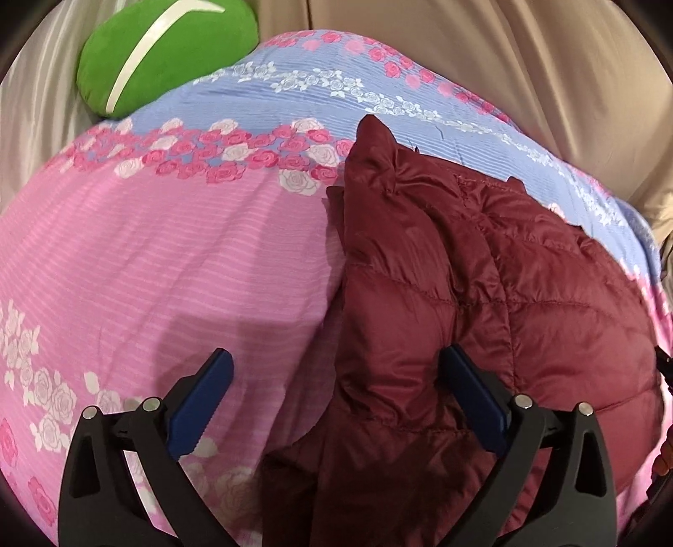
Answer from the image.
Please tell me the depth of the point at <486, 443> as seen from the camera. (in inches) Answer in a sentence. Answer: The point at <486, 443> has a depth from the camera of 2.5 inches.
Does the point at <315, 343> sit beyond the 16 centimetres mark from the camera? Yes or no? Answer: No
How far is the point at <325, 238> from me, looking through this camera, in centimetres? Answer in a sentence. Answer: From the lens, the point at <325, 238> is about 16.7 centimetres away.
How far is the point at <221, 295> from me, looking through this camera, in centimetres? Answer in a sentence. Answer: The point at <221, 295> is at a depth of 12.7 centimetres.
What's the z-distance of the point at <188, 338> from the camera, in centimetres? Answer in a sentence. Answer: The point at <188, 338> sits 11.0 centimetres from the camera.
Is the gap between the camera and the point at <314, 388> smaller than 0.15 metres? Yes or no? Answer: Yes
